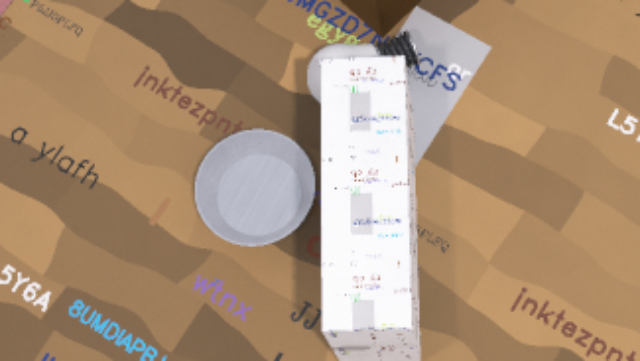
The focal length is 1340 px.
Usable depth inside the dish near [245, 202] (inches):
0.7
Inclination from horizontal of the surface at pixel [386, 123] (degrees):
0
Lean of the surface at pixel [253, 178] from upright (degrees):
90
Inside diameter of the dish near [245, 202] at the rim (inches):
3.1
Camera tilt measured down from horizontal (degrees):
72
